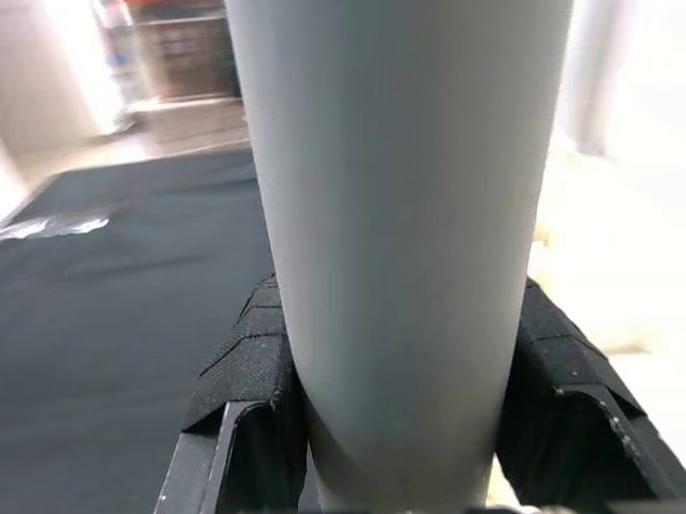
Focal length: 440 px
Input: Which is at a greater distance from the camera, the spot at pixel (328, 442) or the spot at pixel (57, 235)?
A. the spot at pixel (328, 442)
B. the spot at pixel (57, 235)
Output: B
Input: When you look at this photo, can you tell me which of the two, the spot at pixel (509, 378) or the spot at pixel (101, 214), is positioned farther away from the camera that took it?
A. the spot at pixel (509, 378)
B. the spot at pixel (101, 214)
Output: B
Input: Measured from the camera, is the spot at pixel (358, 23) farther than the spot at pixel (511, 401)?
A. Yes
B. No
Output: B
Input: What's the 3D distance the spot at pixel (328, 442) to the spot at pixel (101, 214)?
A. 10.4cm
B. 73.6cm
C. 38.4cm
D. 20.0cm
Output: B
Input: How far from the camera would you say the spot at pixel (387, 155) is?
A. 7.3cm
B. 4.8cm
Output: B
